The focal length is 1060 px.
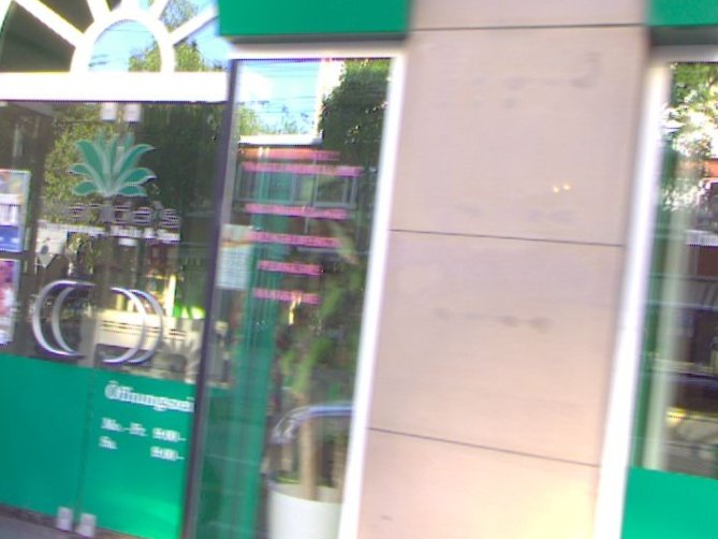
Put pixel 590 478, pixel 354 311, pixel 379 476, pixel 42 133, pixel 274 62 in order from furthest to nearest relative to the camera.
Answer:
1. pixel 42 133
2. pixel 354 311
3. pixel 274 62
4. pixel 379 476
5. pixel 590 478

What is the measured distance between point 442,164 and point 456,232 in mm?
247

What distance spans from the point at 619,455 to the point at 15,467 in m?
3.09

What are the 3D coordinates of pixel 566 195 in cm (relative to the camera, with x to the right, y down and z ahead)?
(70, -24, 383)

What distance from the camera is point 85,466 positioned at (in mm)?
5208

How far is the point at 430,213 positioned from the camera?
3985 millimetres

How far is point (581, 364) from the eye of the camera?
3751mm

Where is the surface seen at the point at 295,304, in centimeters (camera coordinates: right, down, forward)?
(-28, 15, 465)

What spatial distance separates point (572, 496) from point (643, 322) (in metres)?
0.63

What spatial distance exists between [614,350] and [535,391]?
0.97ft

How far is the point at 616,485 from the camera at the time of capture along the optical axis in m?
3.87

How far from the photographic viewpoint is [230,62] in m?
4.37

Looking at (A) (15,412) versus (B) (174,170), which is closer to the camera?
(A) (15,412)

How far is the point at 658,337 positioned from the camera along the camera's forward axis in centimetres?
393

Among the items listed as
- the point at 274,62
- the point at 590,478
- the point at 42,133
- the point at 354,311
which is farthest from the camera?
the point at 42,133

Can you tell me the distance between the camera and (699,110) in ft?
13.5

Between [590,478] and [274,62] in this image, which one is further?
[274,62]

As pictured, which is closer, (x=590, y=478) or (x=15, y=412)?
(x=590, y=478)

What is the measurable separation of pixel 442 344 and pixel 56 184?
6088 mm

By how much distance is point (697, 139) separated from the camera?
12.6 feet

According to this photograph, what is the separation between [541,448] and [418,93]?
1.32m

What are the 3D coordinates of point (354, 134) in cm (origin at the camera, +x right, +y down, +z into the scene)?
(-6, -121, 1008)

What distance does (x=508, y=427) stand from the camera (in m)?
3.83
